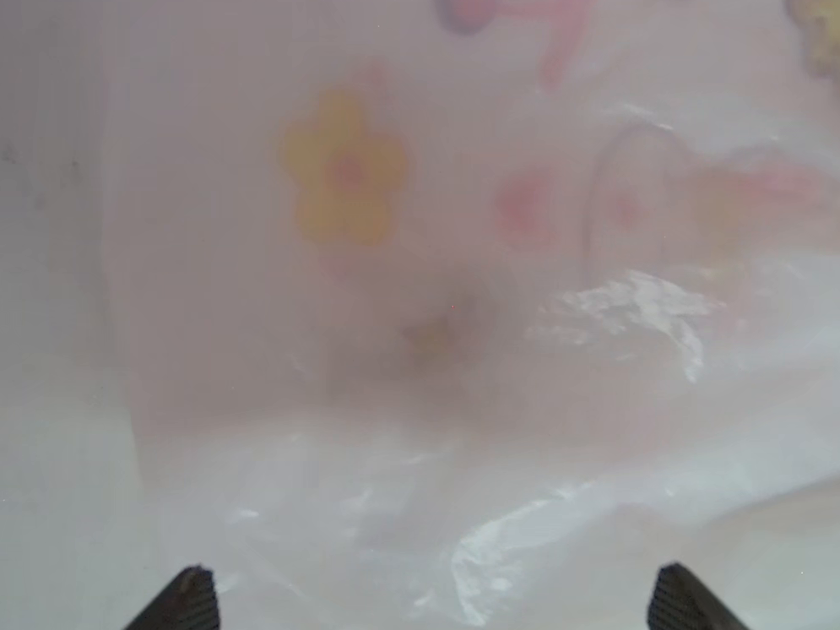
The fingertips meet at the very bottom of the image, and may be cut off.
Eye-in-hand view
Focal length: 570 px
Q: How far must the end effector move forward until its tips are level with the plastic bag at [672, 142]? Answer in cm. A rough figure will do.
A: Approximately 9 centimetres.
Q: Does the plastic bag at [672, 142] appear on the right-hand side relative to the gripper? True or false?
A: true
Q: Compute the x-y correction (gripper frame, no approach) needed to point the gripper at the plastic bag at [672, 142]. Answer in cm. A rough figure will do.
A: Right 7 centimetres and up 5 centimetres.
